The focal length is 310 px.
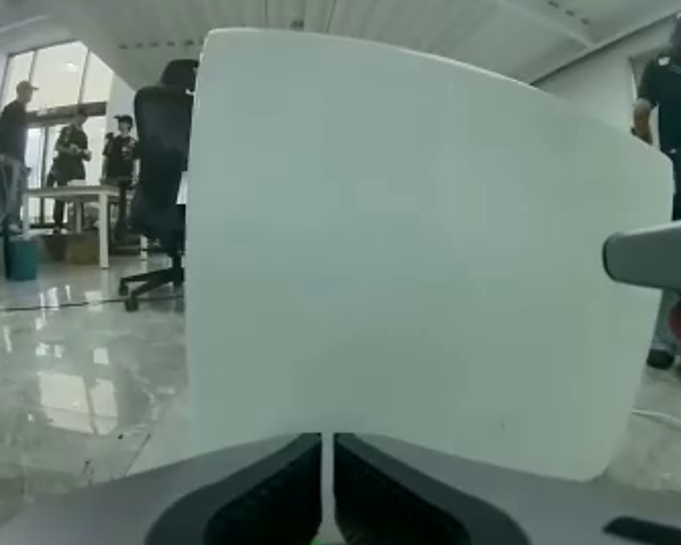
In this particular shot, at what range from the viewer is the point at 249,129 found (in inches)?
9.26

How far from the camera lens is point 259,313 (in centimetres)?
26.2

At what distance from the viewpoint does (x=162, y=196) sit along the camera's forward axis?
49.09 inches

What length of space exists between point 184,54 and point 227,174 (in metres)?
4.986

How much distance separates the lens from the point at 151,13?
260.4 cm

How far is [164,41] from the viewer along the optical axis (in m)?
3.241

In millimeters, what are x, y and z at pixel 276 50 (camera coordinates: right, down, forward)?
(-53, -191, 227)

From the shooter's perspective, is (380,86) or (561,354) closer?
(380,86)

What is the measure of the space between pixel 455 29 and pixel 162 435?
4.256 meters

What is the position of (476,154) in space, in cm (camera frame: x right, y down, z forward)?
(12.8, -11.1, 26.9)

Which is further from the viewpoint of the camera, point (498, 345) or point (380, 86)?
point (498, 345)

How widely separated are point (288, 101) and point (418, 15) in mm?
3794

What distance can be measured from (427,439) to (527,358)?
144 millimetres

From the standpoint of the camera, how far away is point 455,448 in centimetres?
31.2

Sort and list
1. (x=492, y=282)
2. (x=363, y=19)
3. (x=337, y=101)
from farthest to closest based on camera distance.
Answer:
(x=363, y=19) > (x=492, y=282) > (x=337, y=101)

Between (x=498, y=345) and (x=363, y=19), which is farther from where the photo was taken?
(x=363, y=19)

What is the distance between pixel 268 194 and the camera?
0.807 feet

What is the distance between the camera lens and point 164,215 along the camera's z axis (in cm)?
125.3

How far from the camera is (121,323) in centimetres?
110.3

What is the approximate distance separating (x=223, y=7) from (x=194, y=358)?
4073 millimetres

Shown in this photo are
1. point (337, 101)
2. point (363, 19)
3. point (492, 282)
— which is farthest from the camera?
point (363, 19)

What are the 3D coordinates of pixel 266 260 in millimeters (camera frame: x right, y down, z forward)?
(-63, -10, 255)

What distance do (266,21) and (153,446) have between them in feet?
13.786
